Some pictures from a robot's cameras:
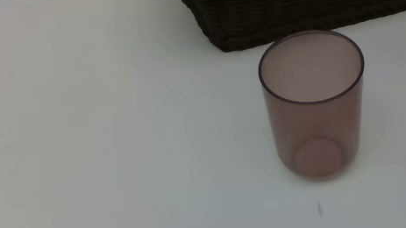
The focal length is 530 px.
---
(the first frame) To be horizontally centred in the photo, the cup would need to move left.
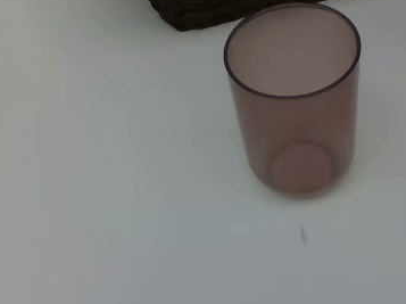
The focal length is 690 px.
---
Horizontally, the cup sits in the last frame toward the right.
